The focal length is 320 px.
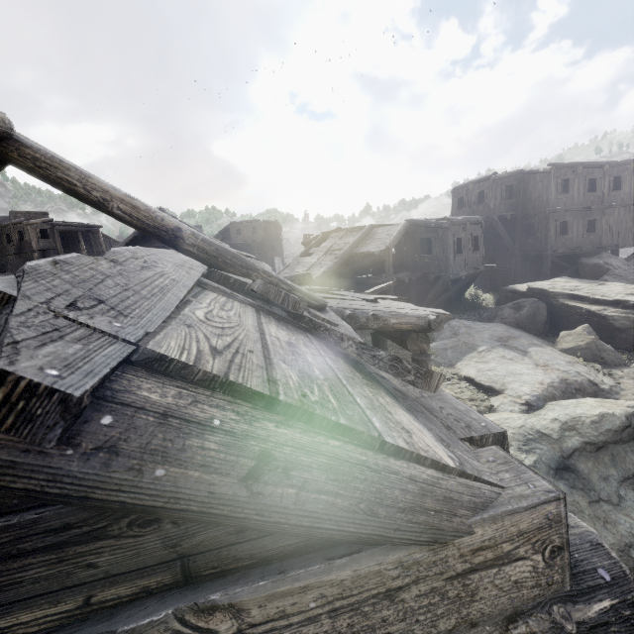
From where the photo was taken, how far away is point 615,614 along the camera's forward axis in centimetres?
129

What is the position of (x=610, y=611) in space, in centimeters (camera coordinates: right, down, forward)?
(119, 120, 129)

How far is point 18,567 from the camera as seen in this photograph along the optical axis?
862 millimetres

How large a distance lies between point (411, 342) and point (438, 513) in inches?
233

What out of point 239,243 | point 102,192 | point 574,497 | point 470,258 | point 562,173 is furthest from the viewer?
point 239,243

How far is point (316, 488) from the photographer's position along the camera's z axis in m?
0.98

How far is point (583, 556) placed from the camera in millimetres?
1401

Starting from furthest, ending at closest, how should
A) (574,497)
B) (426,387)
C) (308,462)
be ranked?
(574,497)
(426,387)
(308,462)

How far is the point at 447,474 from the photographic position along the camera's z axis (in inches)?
49.6

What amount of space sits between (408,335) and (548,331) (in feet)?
37.8

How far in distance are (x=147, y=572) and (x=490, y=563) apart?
1.22 meters

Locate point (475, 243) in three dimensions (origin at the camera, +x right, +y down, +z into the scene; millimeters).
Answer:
(9727, -4543, 19516)

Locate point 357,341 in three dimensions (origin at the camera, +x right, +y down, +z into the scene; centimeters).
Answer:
(30, 18, 238)

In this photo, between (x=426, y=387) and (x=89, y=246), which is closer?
(x=426, y=387)

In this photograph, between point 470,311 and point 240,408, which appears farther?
point 470,311

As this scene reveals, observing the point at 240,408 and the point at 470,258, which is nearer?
the point at 240,408

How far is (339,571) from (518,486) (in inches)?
33.2

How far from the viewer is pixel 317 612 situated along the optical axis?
1.05 metres

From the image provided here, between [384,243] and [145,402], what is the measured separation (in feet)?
57.7

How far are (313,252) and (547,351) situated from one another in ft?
46.7

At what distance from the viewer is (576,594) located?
1293 mm

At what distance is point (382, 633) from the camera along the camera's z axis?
1.10 m

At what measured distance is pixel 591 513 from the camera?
20.2 feet
